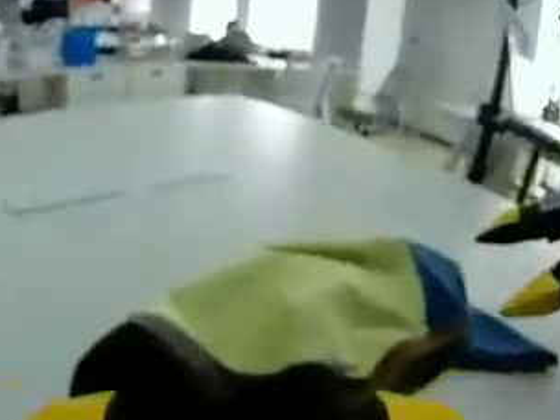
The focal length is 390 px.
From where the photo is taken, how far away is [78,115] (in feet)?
2.712

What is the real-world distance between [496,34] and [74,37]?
14.144 feet

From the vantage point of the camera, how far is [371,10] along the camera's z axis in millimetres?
3899

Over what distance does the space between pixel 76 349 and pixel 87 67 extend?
221.5 cm

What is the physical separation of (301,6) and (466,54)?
7.388ft

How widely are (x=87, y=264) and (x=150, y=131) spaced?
473 millimetres

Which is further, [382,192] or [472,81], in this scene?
[472,81]

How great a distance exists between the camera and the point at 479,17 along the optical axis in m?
3.874

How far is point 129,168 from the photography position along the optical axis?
535 mm

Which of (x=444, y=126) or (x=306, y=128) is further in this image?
(x=444, y=126)

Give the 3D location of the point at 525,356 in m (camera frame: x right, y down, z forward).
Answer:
(0.203, 0.113, 0.257)

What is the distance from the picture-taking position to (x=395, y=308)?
0.268 meters

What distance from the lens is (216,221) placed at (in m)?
0.418

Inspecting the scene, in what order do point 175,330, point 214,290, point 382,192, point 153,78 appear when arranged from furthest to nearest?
point 153,78 → point 382,192 → point 214,290 → point 175,330

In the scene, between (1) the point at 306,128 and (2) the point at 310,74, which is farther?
(2) the point at 310,74

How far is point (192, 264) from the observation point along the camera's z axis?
1.111ft

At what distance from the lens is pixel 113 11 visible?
16.483ft

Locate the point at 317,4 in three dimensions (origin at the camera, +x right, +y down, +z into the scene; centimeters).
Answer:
(50.9, -252.6, 434.7)

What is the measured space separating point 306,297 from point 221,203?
238 mm

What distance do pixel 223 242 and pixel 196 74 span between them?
2.603m

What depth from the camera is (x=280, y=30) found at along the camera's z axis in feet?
16.666

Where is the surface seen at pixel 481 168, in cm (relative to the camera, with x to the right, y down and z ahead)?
(52.7, -11.3, 92.2)

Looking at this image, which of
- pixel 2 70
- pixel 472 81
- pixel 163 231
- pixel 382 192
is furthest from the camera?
pixel 472 81
